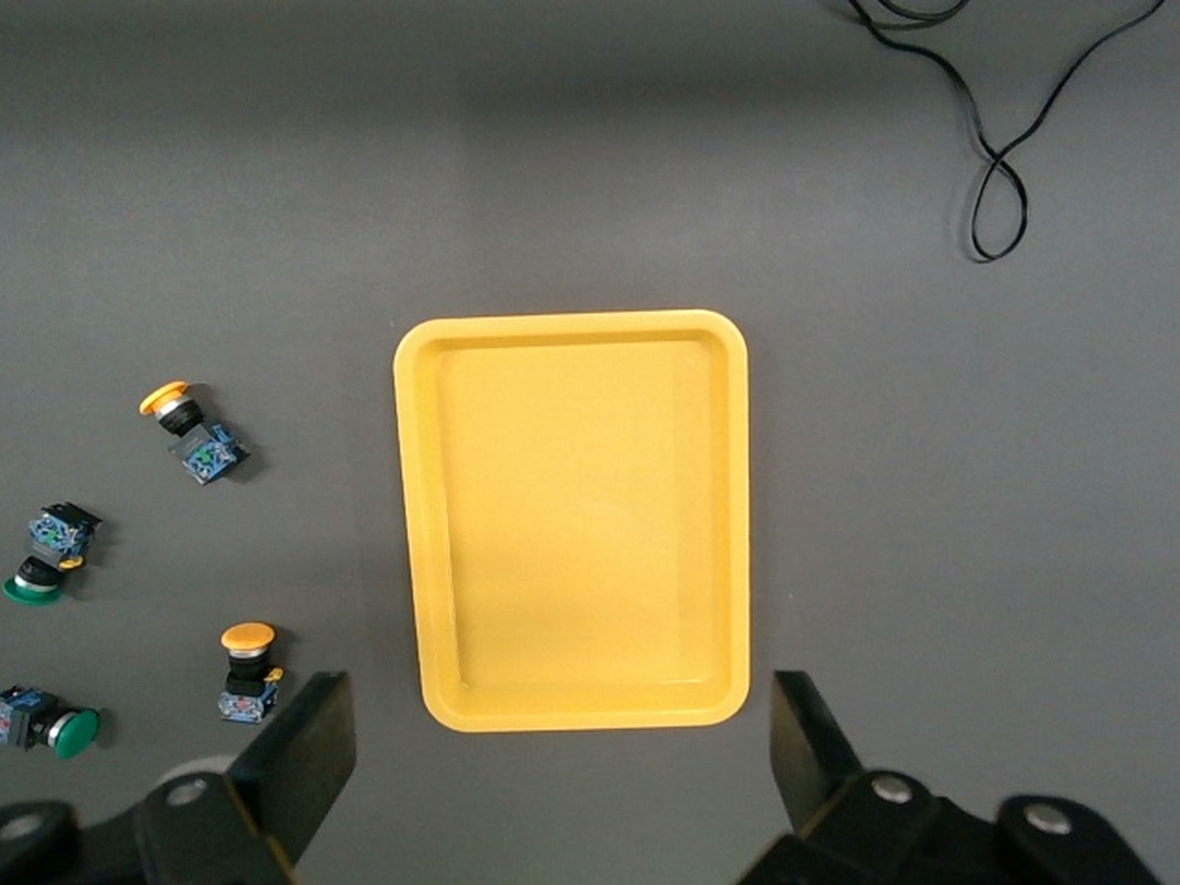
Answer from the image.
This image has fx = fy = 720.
Do you know how wide the yellow tray at 572,517 is? (in cm) A rough figure will do. Digits only. 27
In this picture, how far from the camera is the yellow tray at 572,517? (in cm) A rough figure will do. Digits only. 58
